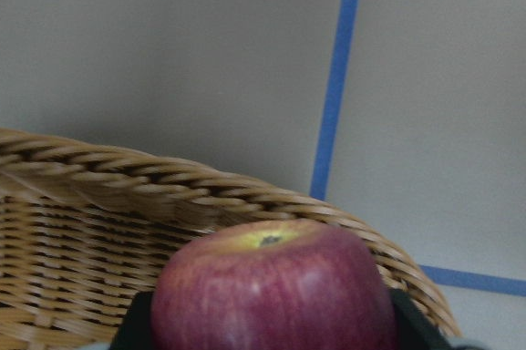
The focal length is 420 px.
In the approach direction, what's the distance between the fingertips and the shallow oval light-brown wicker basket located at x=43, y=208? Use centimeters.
approximately 6.1 cm
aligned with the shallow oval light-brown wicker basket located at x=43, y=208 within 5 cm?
no
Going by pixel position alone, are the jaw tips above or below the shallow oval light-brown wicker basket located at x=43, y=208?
below
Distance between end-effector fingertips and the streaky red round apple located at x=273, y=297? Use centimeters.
approximately 3.3 cm
